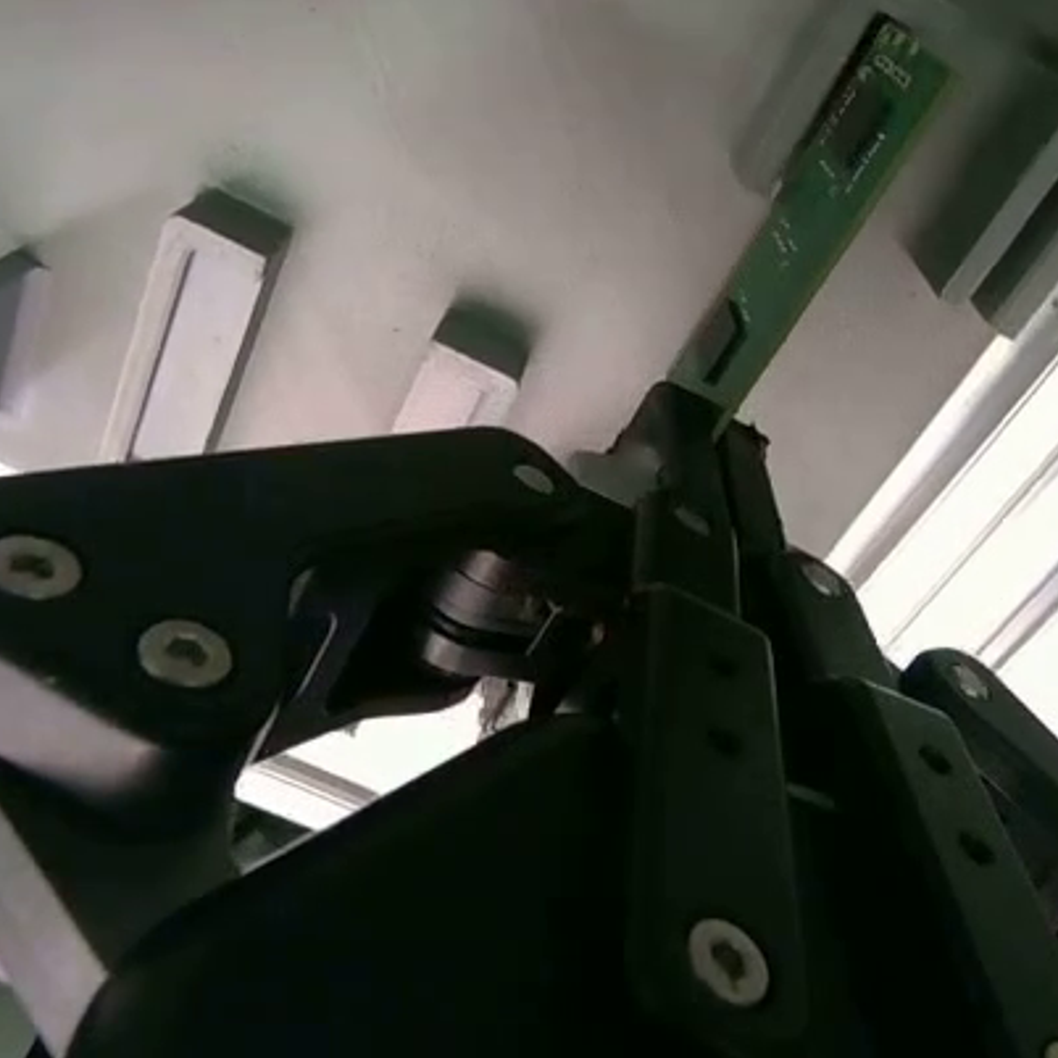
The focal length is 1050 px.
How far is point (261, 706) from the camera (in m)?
0.07
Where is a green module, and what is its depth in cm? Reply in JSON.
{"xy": [877, 109], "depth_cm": 14.6}
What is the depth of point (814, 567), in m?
0.13
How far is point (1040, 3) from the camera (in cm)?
16.0
